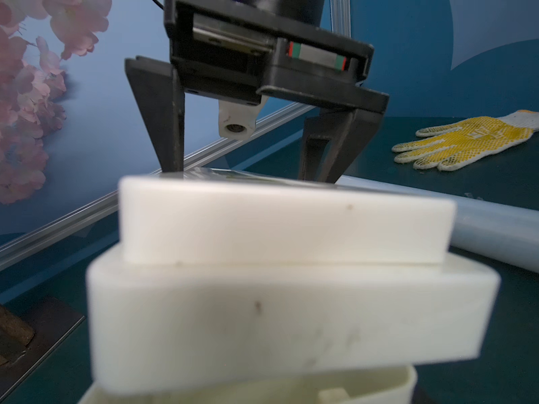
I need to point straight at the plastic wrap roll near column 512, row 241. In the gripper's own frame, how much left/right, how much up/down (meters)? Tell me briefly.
Go 0.22 m right and 0.02 m down.
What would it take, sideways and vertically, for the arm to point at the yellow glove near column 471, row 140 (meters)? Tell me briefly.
0.32 m right and 0.03 m up should do it.
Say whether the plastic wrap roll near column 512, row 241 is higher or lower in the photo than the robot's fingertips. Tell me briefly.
The plastic wrap roll near column 512, row 241 is higher in the photo.
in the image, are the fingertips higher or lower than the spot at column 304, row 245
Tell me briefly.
In the image, the fingertips appear lower than the spot at column 304, row 245.
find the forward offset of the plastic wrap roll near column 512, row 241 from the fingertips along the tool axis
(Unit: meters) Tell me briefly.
Still 0.10 m.
